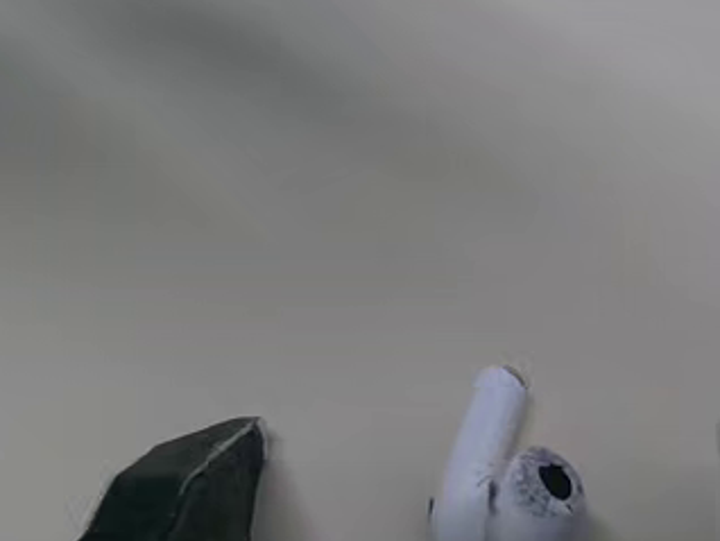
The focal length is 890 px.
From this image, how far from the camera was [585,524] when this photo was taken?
0.287 feet

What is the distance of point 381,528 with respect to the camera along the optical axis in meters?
0.10

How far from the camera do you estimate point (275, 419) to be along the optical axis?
104 mm

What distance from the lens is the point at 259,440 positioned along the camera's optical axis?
0.10 m

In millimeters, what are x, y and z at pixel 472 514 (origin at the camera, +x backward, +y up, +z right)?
(-88, -25, 11)

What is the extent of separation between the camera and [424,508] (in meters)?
0.10

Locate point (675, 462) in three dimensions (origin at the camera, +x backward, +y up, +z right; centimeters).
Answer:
(-10.0, -2.3, 3.7)

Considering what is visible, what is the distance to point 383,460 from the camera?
0.333ft

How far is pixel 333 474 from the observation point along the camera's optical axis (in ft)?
0.33

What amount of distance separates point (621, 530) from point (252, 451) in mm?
42

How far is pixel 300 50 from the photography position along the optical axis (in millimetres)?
156

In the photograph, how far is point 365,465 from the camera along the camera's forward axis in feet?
0.33

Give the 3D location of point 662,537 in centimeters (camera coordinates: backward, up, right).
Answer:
(-9.5, -3.0, 3.4)
